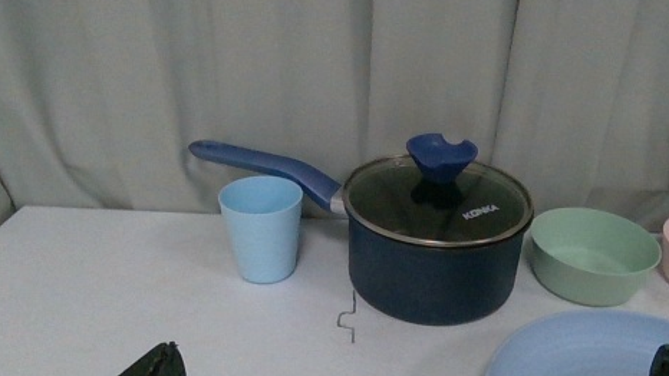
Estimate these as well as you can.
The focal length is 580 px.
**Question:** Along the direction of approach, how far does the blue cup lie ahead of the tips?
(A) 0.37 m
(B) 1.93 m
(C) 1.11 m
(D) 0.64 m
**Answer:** (A) 0.37 m

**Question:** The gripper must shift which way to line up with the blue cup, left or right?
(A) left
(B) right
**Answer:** (A) left

